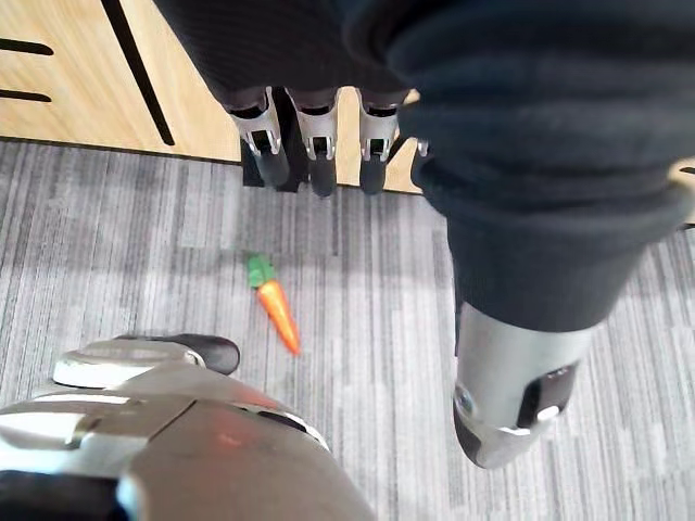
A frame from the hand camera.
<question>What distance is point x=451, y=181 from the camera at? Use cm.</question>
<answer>approximately 7 cm</answer>
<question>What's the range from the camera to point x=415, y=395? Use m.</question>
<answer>approximately 0.66 m</answer>
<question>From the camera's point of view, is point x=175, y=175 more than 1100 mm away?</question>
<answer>no</answer>
